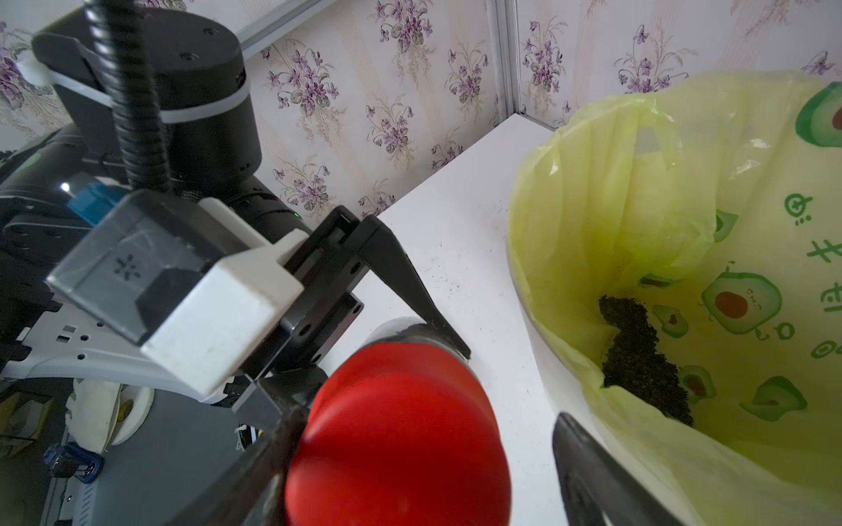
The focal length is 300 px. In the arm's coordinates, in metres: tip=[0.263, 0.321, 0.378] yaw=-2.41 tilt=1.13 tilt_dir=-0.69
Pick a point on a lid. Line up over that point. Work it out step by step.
Lid: pixel (402, 433)
Where the gripper would land: (425, 429)
Error right in the image ≈ -0.001 m
Error up in the image ≈ -0.004 m
Image right, in the arm's axes = (cos(yaw), sin(yaw)) = (cos(-2.41), sin(-2.41)) = (-0.744, -0.668)
Image up, in the arm's axes = (-sin(yaw), cos(yaw)) = (0.668, -0.744)
Move = error right * image right + error up * image up = -0.001 * (-0.744, -0.668) + (-0.004) * (0.668, -0.744) = (-0.002, 0.004) m
New position = tip + move = (0.263, 0.321) + (-0.002, 0.004) = (0.261, 0.325) m
Length of the move = sqrt((-0.002)^2 + 0.004^2) = 0.004 m
Already lined up (within 0.02 m)? 0.004 < 0.02, so yes
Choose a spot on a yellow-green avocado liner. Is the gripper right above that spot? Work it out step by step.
Yellow-green avocado liner: pixel (638, 182)
Where the gripper would land: (425, 429)
Error right in the image ≈ 0.170 m
Error up in the image ≈ 0.212 m
Image right, in the arm's axes = (cos(yaw), sin(yaw)) = (cos(-2.41), sin(-2.41)) = (-0.744, -0.668)
Image up, in the arm's axes = (-sin(yaw), cos(yaw)) = (0.668, -0.744)
Move = error right * image right + error up * image up = 0.170 * (-0.744, -0.668) + 0.212 * (0.668, -0.744) = (0.015, -0.271) m
New position = tip + move = (0.263, 0.321) + (0.015, -0.271) = (0.278, 0.050) m
Length of the move = sqrt(0.015^2 + (-0.271)^2) = 0.271 m
Lined up (within 0.02 m)? 0.271 >= 0.02, so no
